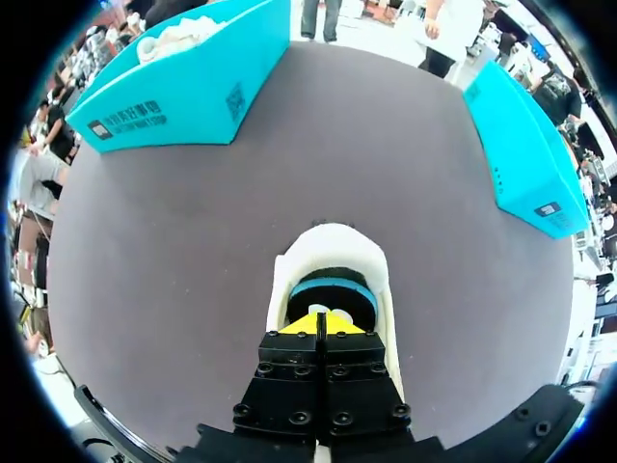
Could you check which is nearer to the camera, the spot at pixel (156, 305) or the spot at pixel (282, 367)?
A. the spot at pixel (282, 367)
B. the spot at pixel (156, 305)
A
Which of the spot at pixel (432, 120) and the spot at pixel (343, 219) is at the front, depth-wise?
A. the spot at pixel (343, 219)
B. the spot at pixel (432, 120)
A
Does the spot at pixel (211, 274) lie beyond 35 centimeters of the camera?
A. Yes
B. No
B
